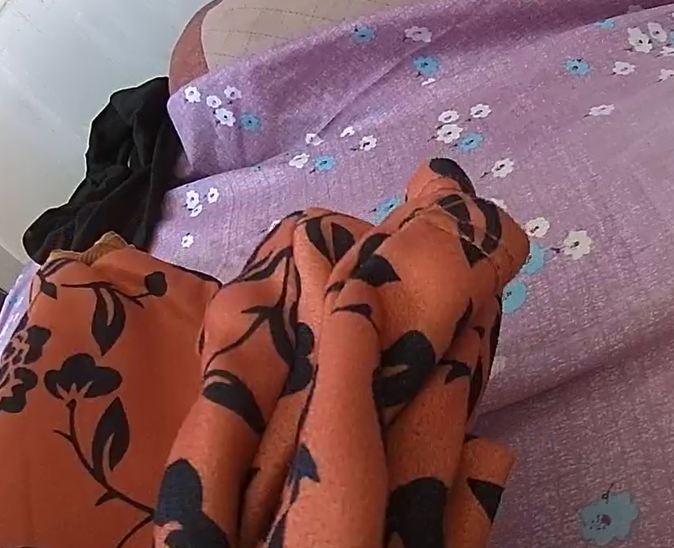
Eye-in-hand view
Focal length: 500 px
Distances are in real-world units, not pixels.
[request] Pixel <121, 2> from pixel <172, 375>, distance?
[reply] 83.6 cm
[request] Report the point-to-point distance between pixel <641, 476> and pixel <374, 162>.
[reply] 33.2 cm
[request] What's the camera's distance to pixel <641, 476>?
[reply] 15.4 cm
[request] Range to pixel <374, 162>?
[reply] 42.9 cm
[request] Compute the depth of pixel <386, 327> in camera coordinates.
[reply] 9.8 cm
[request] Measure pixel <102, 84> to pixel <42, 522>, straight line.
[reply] 92.9 cm
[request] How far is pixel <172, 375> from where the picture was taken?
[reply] 17.6 cm
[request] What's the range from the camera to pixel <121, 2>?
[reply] 74.2 cm
